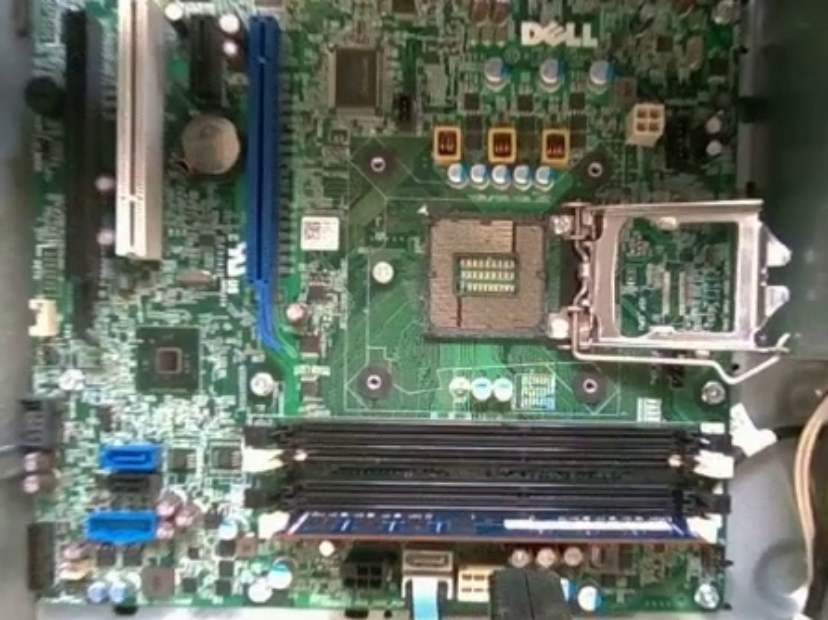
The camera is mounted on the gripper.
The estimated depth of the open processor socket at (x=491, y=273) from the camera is 25.5 centimetres.
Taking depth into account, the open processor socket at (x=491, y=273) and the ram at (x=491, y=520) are 8.4 centimetres apart.
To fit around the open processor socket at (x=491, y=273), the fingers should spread 4.0 centimetres.
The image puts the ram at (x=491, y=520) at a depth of 24.4 centimetres.
